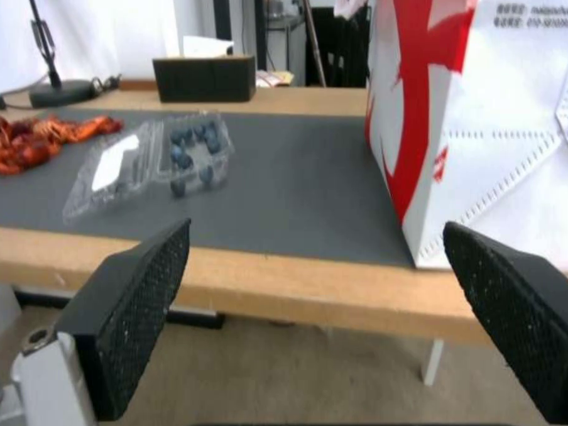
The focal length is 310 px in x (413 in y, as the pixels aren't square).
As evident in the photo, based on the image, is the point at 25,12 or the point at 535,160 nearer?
the point at 535,160

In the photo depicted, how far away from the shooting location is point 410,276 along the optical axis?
269 millimetres

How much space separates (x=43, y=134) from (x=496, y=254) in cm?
64.6

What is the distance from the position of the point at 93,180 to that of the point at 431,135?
15.69 inches

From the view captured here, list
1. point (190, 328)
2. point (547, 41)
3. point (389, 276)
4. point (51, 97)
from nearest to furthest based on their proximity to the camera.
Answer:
point (547, 41) < point (389, 276) < point (51, 97) < point (190, 328)

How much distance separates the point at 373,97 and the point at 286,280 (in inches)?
8.95

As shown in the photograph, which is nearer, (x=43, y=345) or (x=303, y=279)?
(x=43, y=345)

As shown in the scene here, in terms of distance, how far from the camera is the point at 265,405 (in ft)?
3.377

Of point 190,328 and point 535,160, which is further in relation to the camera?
point 190,328

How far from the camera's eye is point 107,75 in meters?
0.938

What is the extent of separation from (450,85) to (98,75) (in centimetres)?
103.3

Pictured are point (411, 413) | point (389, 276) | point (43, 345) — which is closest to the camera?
point (43, 345)

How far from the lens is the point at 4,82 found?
99.2cm

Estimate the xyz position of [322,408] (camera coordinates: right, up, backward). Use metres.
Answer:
(0.131, -0.495, -1.016)

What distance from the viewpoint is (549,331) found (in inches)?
2.77

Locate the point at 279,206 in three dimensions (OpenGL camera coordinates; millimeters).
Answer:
(-5, 5, -369)

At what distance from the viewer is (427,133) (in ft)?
0.811

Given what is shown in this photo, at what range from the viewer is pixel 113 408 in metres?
0.072

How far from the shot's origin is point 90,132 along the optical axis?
0.568 m

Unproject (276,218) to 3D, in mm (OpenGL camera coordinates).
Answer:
(-8, -5, -350)

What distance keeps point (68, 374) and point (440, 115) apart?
0.805 feet

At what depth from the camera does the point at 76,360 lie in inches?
2.61

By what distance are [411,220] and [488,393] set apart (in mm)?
1074
